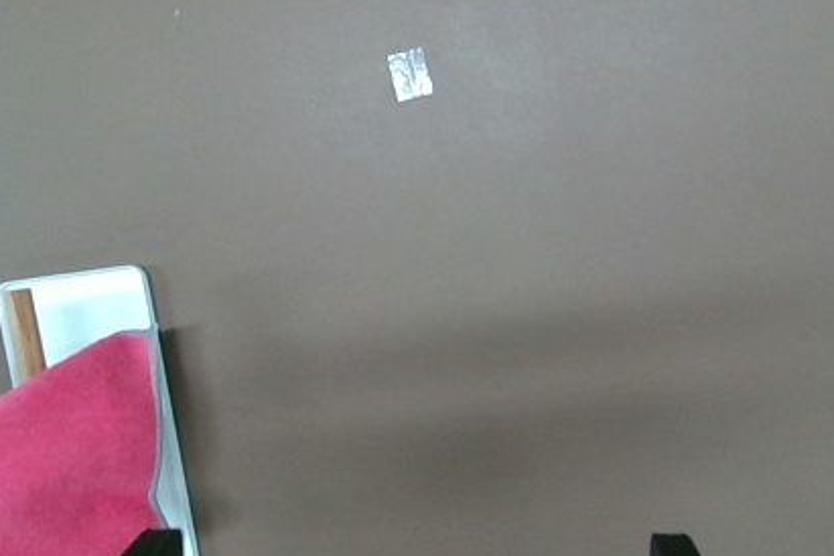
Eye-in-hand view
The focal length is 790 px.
If every pixel's x were replaced by width minus x, which side would the cloth at [29, 475] land on, left or right?
Right.
Pushing the cloth at [29, 475] leftward: does that bring it nearer the image centre?
No.
